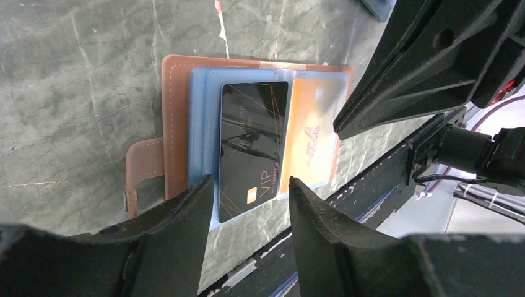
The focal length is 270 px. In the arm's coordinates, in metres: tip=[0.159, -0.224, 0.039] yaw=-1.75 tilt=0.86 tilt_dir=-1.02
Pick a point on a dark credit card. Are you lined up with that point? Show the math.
Dark credit card: pixel (254, 101)
Going straight down, the gripper lands at: (232, 171)
Error right in the picture ≈ 0.015 m
Error up in the picture ≈ 0.040 m
Picture right, in the arm's axes = (cos(yaw), sin(yaw)) = (cos(-1.75), sin(-1.75)) = (-0.178, -0.984)
Picture up, in the arm's axes = (-sin(yaw), cos(yaw)) = (0.984, -0.178)
Move = error right × picture right + error up × picture up = 0.015 × (-0.178, -0.984) + 0.040 × (0.984, -0.178) = (0.037, -0.022) m
Target = tip + move = (0.159, -0.224) + (0.037, -0.022) = (0.196, -0.246) m
Distance to move = √(0.037² + (-0.022)²) = 0.043 m
Lined up (within 0.02 m)? 0.043 ≥ 0.02, so no
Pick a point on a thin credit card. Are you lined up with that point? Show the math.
Thin credit card: pixel (317, 93)
Going straight down, the gripper lands at: (232, 171)
Error right in the picture ≈ 0.073 m
Error up in the picture ≈ 0.041 m
Picture right, in the arm's axes = (cos(yaw), sin(yaw)) = (cos(-1.75), sin(-1.75)) = (-0.178, -0.984)
Picture up, in the arm's axes = (-sin(yaw), cos(yaw)) = (0.984, -0.178)
Move = error right × picture right + error up × picture up = 0.073 × (-0.178, -0.984) + 0.041 × (0.984, -0.178) = (0.027, -0.079) m
Target = tip + move = (0.159, -0.224) + (0.027, -0.079) = (0.186, -0.303) m
Distance to move = √(0.027² + (-0.079)²) = 0.083 m
Lined up (within 0.02 m)? 0.083 ≥ 0.02, so no
